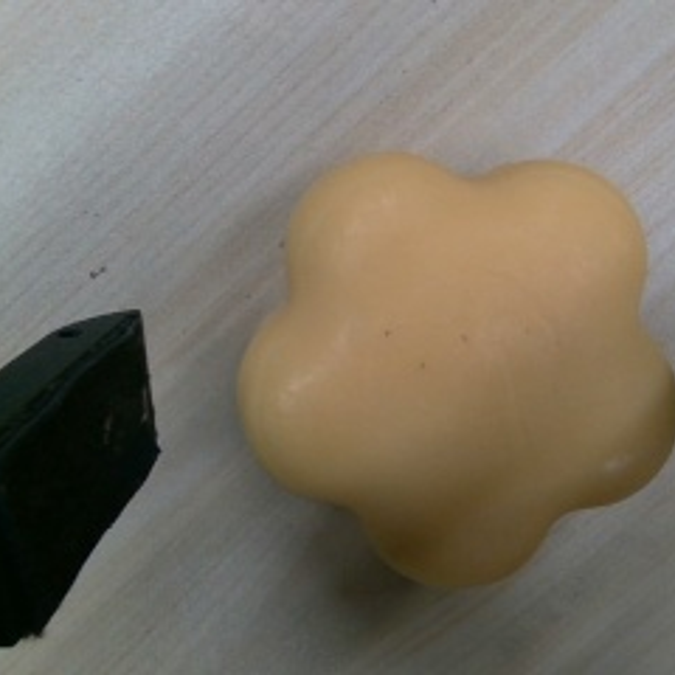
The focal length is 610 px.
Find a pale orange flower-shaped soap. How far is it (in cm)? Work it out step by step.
Position in the image: (457, 369)
Edge pixels: (403, 155), (499, 577)
Size in the image = sqrt((499 - 403)^2 + (577 - 155)^2) = 433 px
Real size ≈ 6.0 cm
Depth = focal length * real size / size in the image = 610 * 6.0 / 433 = 8.5 cm
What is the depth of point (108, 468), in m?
0.079
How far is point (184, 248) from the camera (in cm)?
11.0
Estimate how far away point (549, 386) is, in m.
0.081
